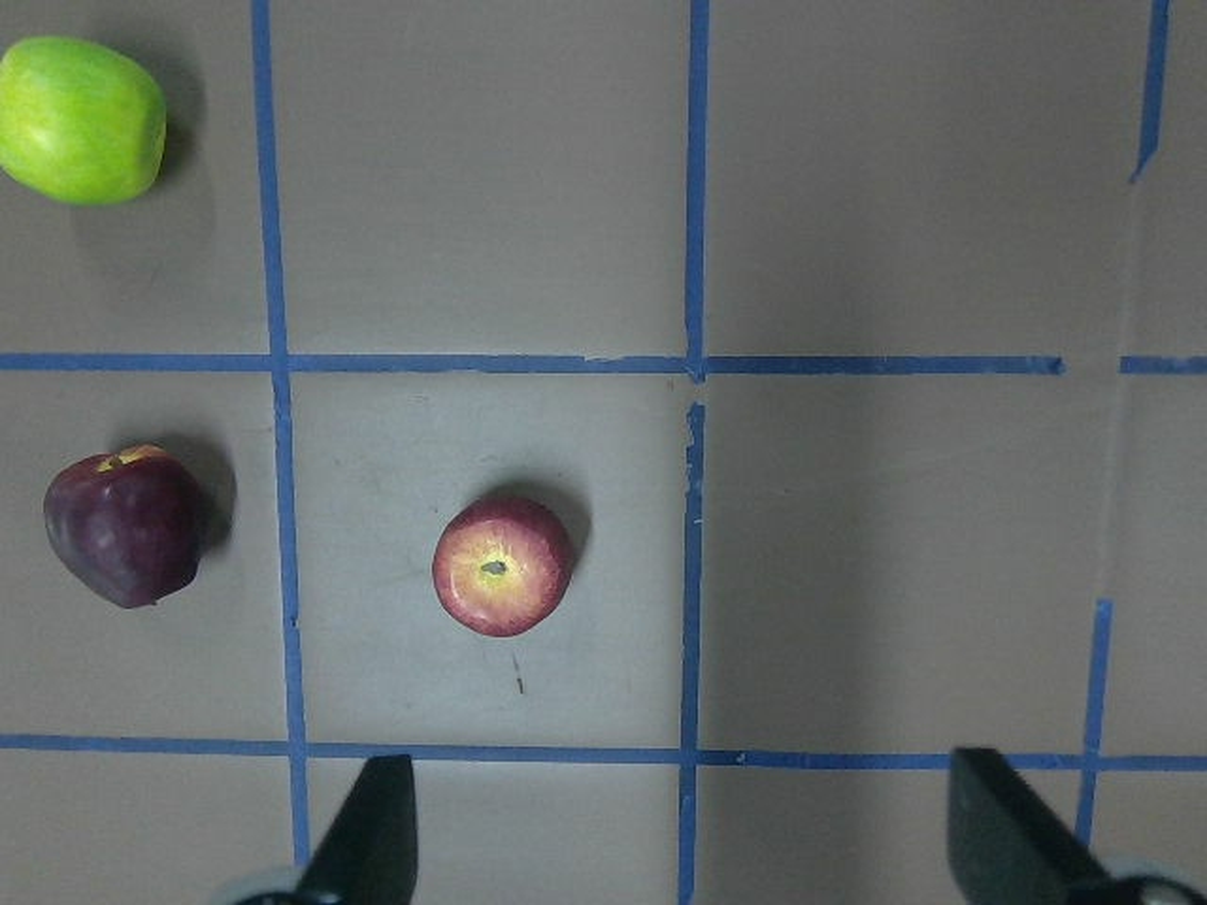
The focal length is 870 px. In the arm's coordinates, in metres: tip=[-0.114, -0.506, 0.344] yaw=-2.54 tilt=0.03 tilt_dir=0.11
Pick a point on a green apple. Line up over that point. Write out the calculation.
Green apple: at (82, 108)
Where the gripper would land: (651, 494)
Gap right in the image: about -0.277 m
Gap up in the image: about 0.208 m
Image right, in the arm's axes = (cos(yaw), sin(yaw)) = (cos(-2.54), sin(-2.54)) = (-0.824, -0.566)
Image up, in the arm's axes = (-sin(yaw), cos(yaw)) = (0.566, -0.824)
Move = gap right * image right + gap up * image up = -0.277 * (-0.824, -0.566) + 0.208 * (0.566, -0.824) = (0.346, -0.015) m
New position = tip + move = (-0.114, -0.506) + (0.346, -0.015) = (0.232, -0.521) m
Distance to move = sqrt(0.346^2 + (-0.015)^2) = 0.346 m
Lined up to begin with (within 0.02 m)? 0.346 >= 0.02, so no
